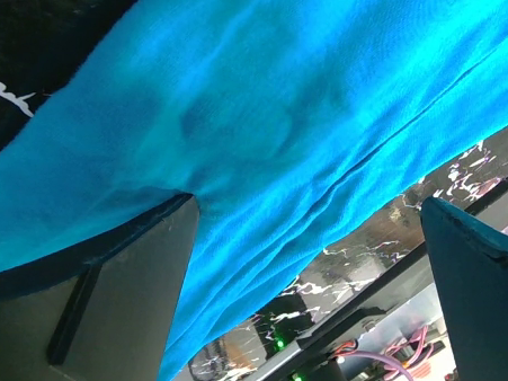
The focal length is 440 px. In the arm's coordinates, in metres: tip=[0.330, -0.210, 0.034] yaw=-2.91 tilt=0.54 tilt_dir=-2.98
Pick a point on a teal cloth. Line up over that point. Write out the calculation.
Teal cloth: at (358, 25)
Going straight down, the gripper lands at: (289, 181)
Gap right in the picture ≈ 0.024 m
Gap up in the picture ≈ 0.057 m
Picture right, in the arm's axes = (cos(yaw), sin(yaw)) = (cos(-2.91), sin(-2.91)) = (-0.973, -0.230)
Picture up, in the arm's axes = (-sin(yaw), cos(yaw)) = (0.230, -0.973)
Move = gap right × picture right + gap up × picture up = 0.024 × (-0.973, -0.230) + 0.057 × (0.230, -0.973) = (-0.010, -0.061) m
Goal = tip + move = (0.330, -0.210) + (-0.010, -0.061) = (0.320, -0.271) m
Length of the move = √((-0.010)² + (-0.061)²) = 0.062 m
Lined up before the move (within 0.02 m)? 0.062 ≥ 0.02, so no
